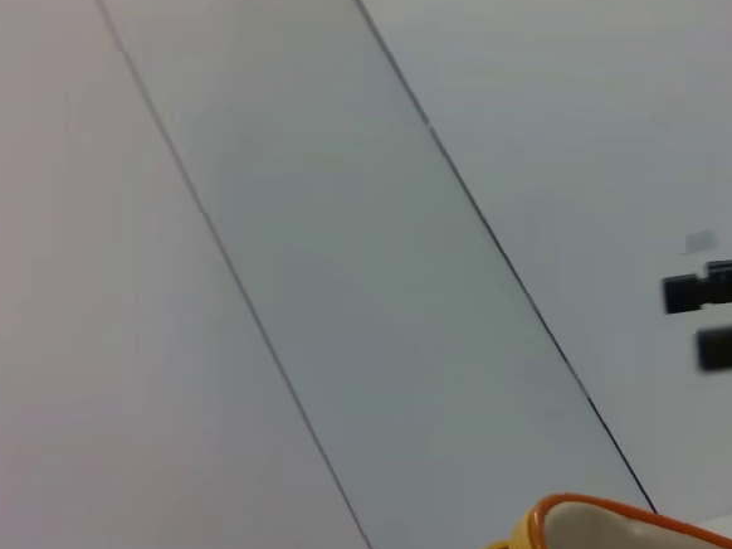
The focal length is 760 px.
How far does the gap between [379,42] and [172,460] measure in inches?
18.56

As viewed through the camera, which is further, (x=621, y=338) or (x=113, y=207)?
(x=621, y=338)

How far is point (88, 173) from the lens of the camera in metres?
0.59

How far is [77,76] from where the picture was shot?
61.9 cm

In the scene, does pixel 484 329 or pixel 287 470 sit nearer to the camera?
pixel 287 470

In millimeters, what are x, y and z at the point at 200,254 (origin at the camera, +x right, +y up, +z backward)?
(-132, 16, -612)

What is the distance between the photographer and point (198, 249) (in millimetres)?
613

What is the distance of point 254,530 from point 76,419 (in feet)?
0.47

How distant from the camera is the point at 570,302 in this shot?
766 millimetres

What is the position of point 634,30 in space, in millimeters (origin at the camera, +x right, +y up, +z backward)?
(246, 223, -712)

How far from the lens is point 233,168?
65.9 centimetres

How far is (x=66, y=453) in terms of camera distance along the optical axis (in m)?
0.50

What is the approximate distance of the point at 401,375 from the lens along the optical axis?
667 millimetres

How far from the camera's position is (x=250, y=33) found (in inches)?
28.20

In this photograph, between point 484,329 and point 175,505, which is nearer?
point 175,505

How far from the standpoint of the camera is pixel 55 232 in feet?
1.84

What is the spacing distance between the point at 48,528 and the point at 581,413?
498 millimetres

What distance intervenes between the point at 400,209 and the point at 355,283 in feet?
0.33

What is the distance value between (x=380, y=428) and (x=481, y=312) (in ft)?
0.56

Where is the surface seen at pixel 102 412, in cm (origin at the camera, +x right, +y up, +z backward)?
(-18.0, -9.4, -52.3)

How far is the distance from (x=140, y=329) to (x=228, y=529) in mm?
156
